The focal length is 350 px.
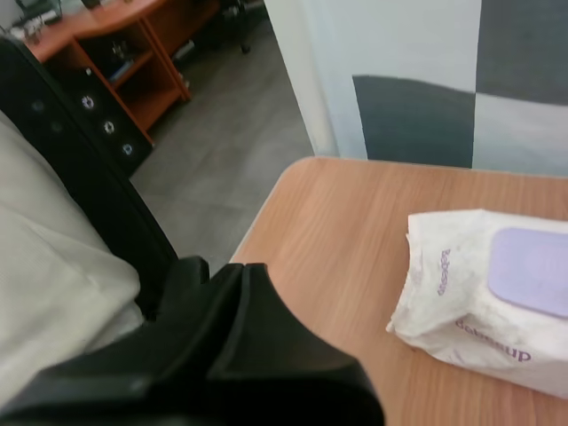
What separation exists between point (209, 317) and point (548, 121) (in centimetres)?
37.9

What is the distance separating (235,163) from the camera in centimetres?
173.5

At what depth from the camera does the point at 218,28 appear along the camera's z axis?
2.67 meters

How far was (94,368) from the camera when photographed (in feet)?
0.18

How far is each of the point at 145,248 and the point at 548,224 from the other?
60.6 centimetres

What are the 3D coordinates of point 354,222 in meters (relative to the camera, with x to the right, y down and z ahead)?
(0.074, 0.012, 0.398)

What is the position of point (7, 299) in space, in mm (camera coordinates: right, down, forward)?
(-369, 115, 446)

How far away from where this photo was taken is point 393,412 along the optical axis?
0.876ft

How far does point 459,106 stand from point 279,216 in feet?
0.79

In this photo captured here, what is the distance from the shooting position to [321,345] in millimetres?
71

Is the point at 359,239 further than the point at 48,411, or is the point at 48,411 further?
the point at 359,239

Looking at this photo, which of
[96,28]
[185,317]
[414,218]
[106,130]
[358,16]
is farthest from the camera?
[106,130]

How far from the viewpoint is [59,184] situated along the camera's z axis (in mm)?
565

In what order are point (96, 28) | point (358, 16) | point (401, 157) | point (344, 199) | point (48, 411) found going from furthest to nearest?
point (96, 28) → point (401, 157) → point (344, 199) → point (358, 16) → point (48, 411)

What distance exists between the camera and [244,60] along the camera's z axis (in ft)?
8.23

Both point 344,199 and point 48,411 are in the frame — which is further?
point 344,199

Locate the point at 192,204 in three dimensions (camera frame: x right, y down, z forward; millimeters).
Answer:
(-467, -33, 1643)

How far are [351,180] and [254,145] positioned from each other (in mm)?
1401

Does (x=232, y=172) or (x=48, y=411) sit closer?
(x=48, y=411)

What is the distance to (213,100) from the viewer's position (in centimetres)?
226.4

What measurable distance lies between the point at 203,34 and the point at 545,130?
287.3cm

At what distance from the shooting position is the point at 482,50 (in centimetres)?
31.4

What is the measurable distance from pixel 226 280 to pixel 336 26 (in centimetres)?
34.4
